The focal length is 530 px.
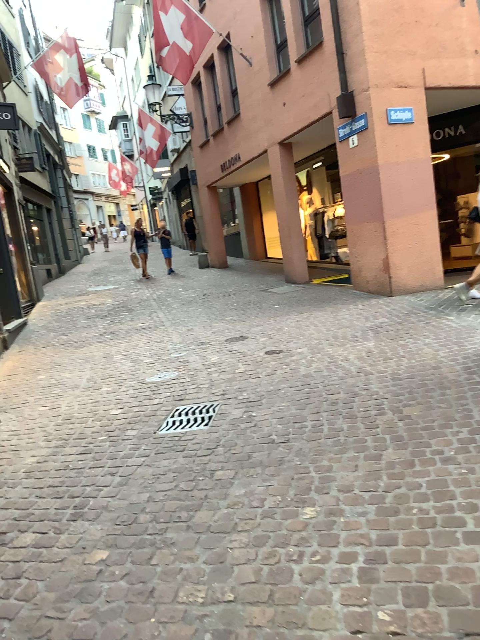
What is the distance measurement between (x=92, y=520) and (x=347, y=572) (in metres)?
1.30

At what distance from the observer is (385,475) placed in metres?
2.57

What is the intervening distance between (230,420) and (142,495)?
1.01 metres

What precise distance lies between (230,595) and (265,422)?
1624 millimetres

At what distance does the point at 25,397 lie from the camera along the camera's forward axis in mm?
4824

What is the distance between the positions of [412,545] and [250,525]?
27.0 inches

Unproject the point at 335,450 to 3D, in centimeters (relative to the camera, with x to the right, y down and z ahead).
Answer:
(53, 75, 293)

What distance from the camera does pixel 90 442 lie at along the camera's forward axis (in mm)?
3611

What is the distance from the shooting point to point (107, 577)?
216cm

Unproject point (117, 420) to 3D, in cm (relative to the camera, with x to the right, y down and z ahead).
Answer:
(-91, 80, 398)

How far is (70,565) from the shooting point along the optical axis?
2281mm

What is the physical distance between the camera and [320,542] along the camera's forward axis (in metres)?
2.13

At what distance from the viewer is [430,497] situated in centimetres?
231

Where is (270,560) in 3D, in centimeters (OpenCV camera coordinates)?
(12, 96, 208)

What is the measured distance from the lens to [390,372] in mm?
4141

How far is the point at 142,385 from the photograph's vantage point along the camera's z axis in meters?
4.80

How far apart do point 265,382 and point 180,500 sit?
1840 millimetres
